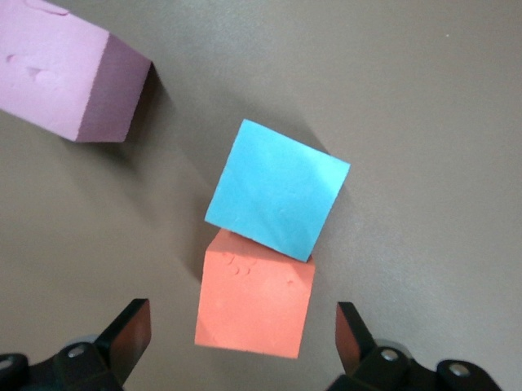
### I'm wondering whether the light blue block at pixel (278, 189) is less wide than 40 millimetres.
No.

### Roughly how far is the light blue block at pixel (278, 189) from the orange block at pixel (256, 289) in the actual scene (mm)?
59 millimetres.

